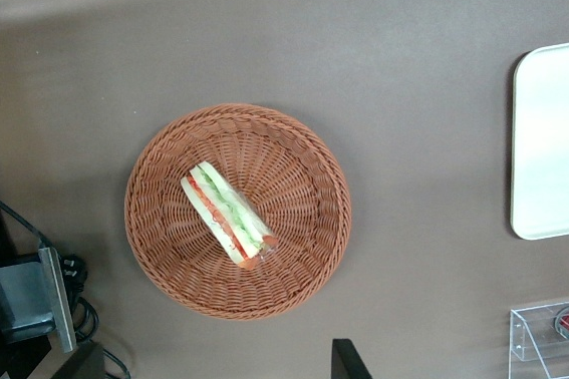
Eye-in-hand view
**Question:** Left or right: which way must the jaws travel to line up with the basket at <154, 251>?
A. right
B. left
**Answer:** B

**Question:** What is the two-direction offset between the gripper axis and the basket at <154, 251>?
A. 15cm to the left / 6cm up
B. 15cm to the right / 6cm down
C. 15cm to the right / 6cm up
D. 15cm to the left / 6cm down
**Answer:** D

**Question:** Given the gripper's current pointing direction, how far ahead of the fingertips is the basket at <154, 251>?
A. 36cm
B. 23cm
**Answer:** A

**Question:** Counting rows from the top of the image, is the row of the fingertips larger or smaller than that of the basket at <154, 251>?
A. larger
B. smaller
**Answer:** A

